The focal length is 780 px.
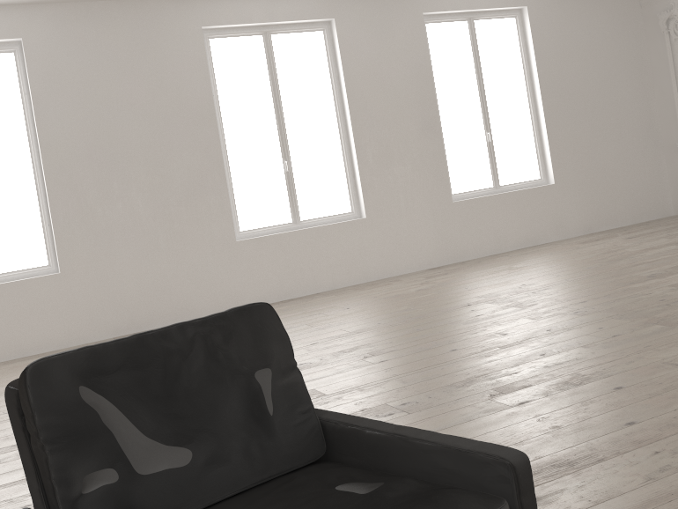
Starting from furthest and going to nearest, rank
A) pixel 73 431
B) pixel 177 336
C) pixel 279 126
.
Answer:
1. pixel 279 126
2. pixel 177 336
3. pixel 73 431

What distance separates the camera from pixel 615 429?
3.62 metres

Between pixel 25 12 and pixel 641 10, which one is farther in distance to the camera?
pixel 641 10

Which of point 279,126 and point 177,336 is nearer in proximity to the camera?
point 177,336

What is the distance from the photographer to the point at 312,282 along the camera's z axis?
9.84 m

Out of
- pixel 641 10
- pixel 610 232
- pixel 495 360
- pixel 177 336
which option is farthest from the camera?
pixel 641 10

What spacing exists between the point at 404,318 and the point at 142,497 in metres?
5.27

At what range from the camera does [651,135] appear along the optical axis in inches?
480

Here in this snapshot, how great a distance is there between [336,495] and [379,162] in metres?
8.43

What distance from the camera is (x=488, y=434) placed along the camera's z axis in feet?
12.5

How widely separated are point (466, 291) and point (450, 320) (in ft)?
4.76

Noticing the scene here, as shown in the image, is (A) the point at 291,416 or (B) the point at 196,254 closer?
(A) the point at 291,416

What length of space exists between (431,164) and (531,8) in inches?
115

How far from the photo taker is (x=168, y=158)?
9.06 metres

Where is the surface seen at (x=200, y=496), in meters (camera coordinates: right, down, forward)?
(-0.37, 0.64, 2.11)

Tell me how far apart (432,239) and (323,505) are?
8.75m

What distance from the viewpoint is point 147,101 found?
29.3 feet

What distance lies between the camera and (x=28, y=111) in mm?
8523

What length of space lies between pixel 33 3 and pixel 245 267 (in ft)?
12.6

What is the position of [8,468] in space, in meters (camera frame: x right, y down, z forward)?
(-1.87, 1.21, 4.47)

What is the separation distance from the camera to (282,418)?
2.32 metres

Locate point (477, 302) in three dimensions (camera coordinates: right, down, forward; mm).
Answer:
(1302, 446, 7396)

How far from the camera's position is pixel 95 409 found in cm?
203
